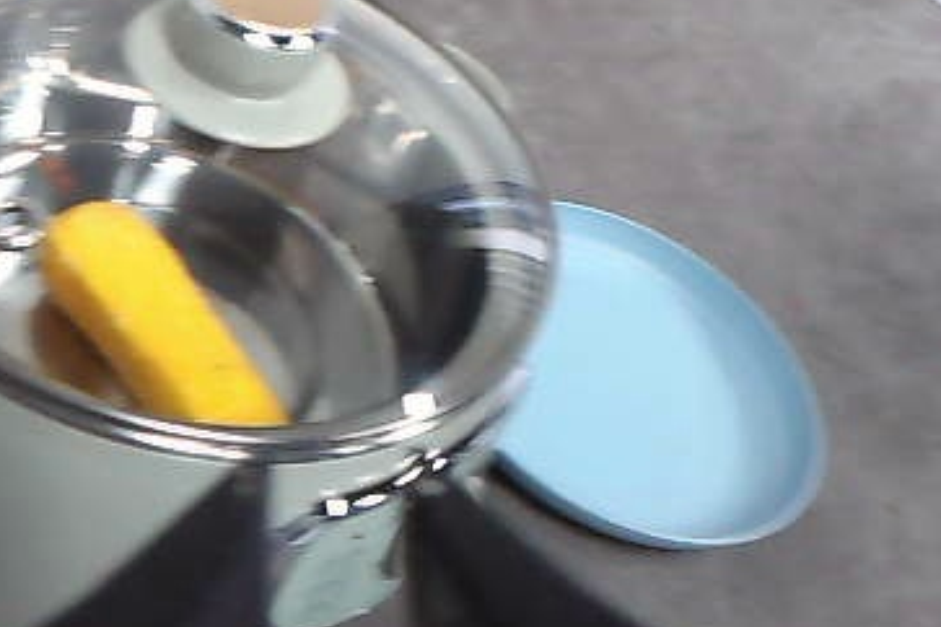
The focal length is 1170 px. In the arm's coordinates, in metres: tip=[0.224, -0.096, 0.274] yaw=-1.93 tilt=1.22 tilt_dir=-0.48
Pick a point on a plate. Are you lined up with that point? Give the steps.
Plate: pixel (667, 423)
Going straight down, the gripper lands at: (289, 584)
Gap right in the picture ≈ 0.239 m
Gap up in the picture ≈ 0.271 m
Picture right, in the arm's axes = (cos(yaw), sin(yaw)) = (cos(-1.93), sin(-1.93)) = (-0.352, -0.936)
Picture up, in the arm's axes = (-sin(yaw), cos(yaw)) = (0.936, -0.352)
Move = gap right × picture right + gap up × picture up = 0.239 × (-0.352, -0.936) + 0.271 × (0.936, -0.352) = (0.170, -0.319) m
Goal = tip + move = (0.224, -0.096) + (0.170, -0.319) = (0.394, -0.415) m
Length of the move = √(0.170² + (-0.319)²) = 0.361 m
Lined up (within 0.02 m)? 0.361 ≥ 0.02, so no
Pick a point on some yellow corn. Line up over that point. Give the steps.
Yellow corn: pixel (115, 273)
Going straight down, the gripper lands at: (289, 584)
Gap right in the picture ≈ -0.023 m
Gap up in the picture ≈ 0.210 m
Picture right, in the arm's axes = (cos(yaw), sin(yaw)) = (cos(-1.93), sin(-1.93)) = (-0.352, -0.936)
Picture up, in the arm's axes = (-sin(yaw), cos(yaw)) = (0.936, -0.352)
Move = gap right × picture right + gap up × picture up = -0.023 × (-0.352, -0.936) + 0.210 × (0.936, -0.352) = (0.205, -0.052) m
Goal = tip + move = (0.224, -0.096) + (0.205, -0.052) = (0.429, -0.148) m
Length of the move = √(0.205² + (-0.052)²) = 0.211 m
Lined up before the move (within 0.02 m)? 0.211 ≥ 0.02, so no
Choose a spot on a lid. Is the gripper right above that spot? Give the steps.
Lid: pixel (22, 68)
Going straight down, the gripper lands at: (289, 584)
Gap right in the picture ≈ -0.069 m
Gap up in the picture ≈ 0.264 m
Picture right, in the arm's axes = (cos(yaw), sin(yaw)) = (cos(-1.93), sin(-1.93)) = (-0.352, -0.936)
Picture up, in the arm's axes = (-sin(yaw), cos(yaw)) = (0.936, -0.352)
Move = gap right × picture right + gap up × picture up = -0.069 × (-0.352, -0.936) + 0.264 × (0.936, -0.352) = (0.271, -0.028) m
Goal = tip + move = (0.224, -0.096) + (0.271, -0.028) = (0.495, -0.124) m
Length of the move = √(0.271² + (-0.028)²) = 0.272 m
Lined up (within 0.02 m)? 0.272 ≥ 0.02, so no
